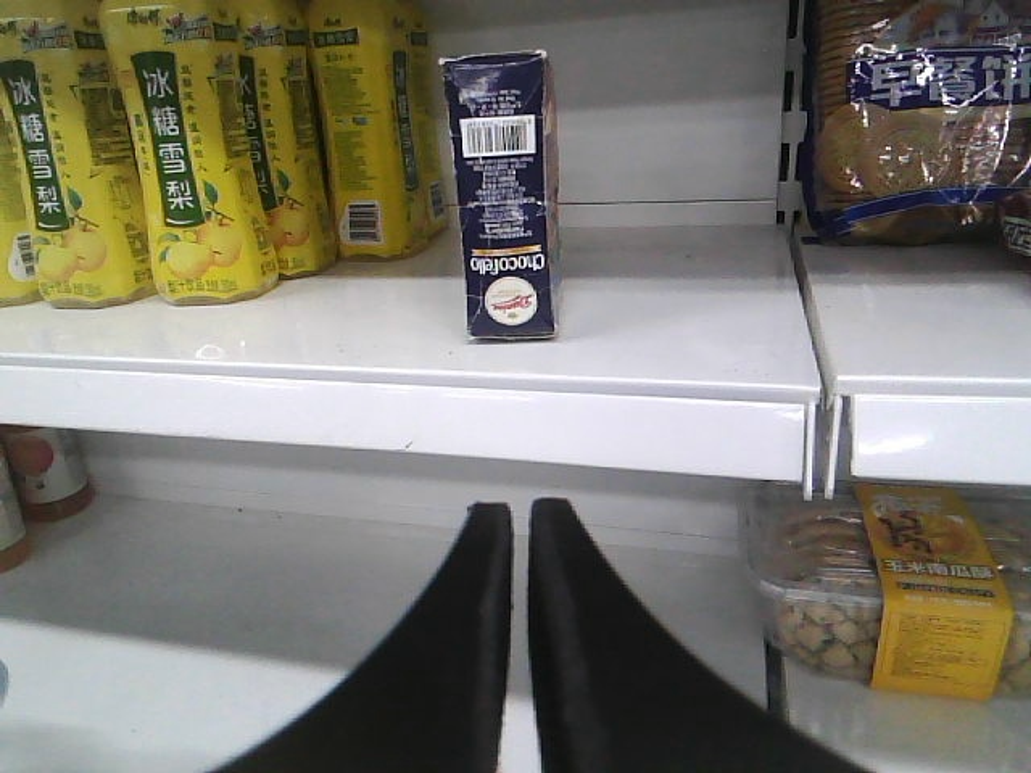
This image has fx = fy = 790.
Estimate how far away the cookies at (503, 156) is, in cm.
33.5
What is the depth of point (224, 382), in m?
0.355
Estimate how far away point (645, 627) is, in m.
0.082
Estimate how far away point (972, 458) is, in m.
0.259
